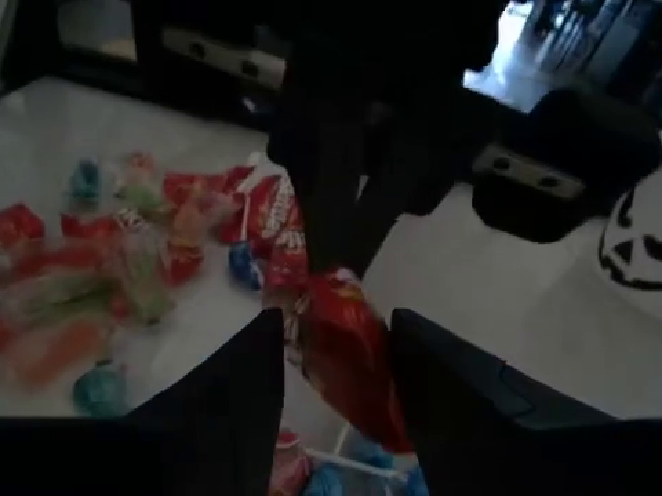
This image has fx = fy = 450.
<question>From this vantage point, how far off is the spot at (437, 262)? I need it in m.</question>
<answer>0.385 metres</answer>
<question>Please tell me the depth of the spot at (3, 251) as seen from the camera. I need it in m.</question>
<answer>0.260 metres</answer>
<question>Please determine how far apart the spot at (622, 320) and the spot at (3, 251) are. I need it in m.</question>
<answer>0.464 metres</answer>
<question>Quick one: depth of the spot at (622, 320)? I need it in m.</question>
<answer>0.387 metres</answer>
<question>How far does the camera sit from the spot at (617, 119)? I need it in m.</question>
<answer>0.160 metres</answer>
<question>Can you tell how far the spot at (585, 303) is from the camera? I need it in m.</question>
<answer>0.391 metres</answer>
